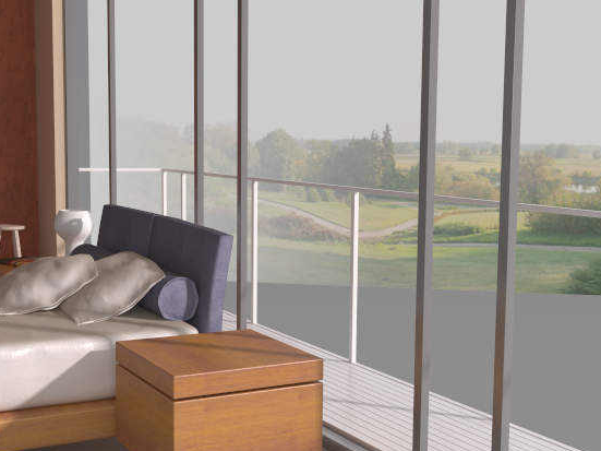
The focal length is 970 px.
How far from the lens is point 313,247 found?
24.8 m

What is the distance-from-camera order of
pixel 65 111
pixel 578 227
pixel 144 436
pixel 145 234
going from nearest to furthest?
pixel 144 436 → pixel 145 234 → pixel 65 111 → pixel 578 227

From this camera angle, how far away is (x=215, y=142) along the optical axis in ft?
82.3

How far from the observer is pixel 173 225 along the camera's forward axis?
15.1 feet

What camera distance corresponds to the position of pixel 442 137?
23.9 m

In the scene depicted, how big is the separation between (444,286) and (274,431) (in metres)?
21.1

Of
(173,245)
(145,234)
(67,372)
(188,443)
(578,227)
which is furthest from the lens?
(578,227)

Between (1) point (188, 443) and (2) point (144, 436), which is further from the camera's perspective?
(2) point (144, 436)

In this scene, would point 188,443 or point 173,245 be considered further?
point 173,245

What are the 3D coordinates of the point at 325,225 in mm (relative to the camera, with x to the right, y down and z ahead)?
(648, 2, 24663)

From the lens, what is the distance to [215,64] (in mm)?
24912

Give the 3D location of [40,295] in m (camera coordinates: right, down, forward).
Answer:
(-1.14, 0.31, 4.39)

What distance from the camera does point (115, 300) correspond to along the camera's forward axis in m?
4.21

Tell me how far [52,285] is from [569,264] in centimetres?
2057

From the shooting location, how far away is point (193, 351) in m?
3.59

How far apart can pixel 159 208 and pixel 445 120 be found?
7.72 m

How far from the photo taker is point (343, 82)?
2426cm

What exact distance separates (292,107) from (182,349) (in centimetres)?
2125

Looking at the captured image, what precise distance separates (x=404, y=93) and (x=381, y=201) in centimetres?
275

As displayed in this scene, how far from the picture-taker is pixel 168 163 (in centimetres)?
2538

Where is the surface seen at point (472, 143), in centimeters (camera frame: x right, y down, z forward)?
(426, -203, 2372)

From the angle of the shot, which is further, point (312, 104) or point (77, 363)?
point (312, 104)

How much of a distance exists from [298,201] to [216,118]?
296 centimetres
